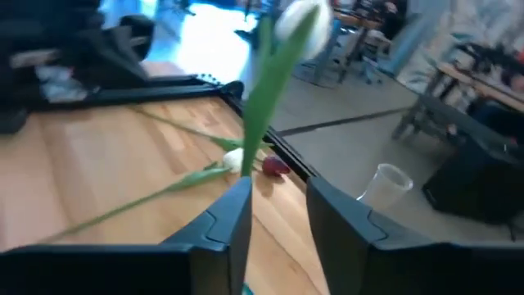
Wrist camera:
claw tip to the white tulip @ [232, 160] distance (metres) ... 0.33
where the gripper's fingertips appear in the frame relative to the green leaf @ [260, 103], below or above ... below
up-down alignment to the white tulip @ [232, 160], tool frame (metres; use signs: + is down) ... 0.12
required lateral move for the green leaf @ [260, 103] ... left
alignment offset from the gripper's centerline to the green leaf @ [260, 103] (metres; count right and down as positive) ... -0.01, -0.02
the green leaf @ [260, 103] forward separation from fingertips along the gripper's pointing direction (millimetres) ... 62
